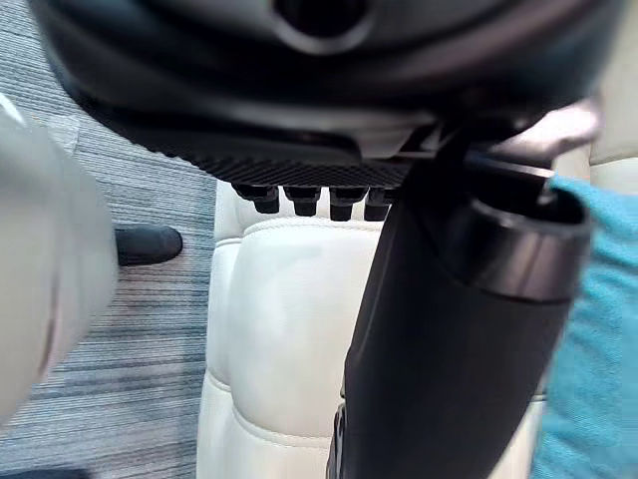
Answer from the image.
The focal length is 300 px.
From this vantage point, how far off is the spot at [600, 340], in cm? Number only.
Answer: 34.7
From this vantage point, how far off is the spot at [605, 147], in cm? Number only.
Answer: 49.3
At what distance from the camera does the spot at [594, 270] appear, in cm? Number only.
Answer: 36.0
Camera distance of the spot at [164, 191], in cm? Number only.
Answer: 54.4
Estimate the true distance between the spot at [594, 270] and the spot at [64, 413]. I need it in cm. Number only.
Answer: 78.3
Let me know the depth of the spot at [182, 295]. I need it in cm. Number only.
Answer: 54.7
